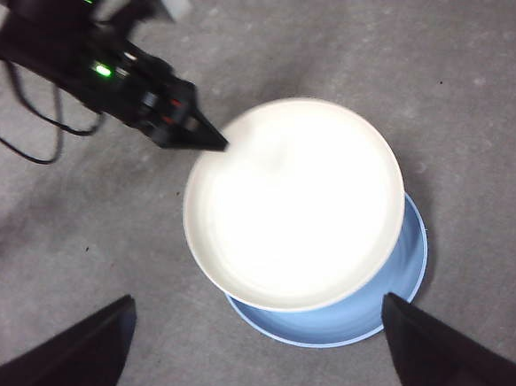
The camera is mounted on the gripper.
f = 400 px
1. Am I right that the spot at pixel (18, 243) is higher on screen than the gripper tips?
Yes.
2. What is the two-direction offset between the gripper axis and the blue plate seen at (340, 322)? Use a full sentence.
To line the gripper up with the blue plate seen at (340, 322) in its own frame, it should move 7.3cm right and 15.2cm down.
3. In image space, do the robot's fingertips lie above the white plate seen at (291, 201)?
No.
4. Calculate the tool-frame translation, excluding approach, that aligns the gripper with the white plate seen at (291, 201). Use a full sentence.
To center the white plate seen at (291, 201) on the tool axis, the gripper moves 3.1cm right and 6.0cm down.
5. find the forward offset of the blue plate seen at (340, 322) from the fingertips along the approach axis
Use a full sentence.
Depth-wise, along the approach, the blue plate seen at (340, 322) lies in front of the fingers by 19.5cm.
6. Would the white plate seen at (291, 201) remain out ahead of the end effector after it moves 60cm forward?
No
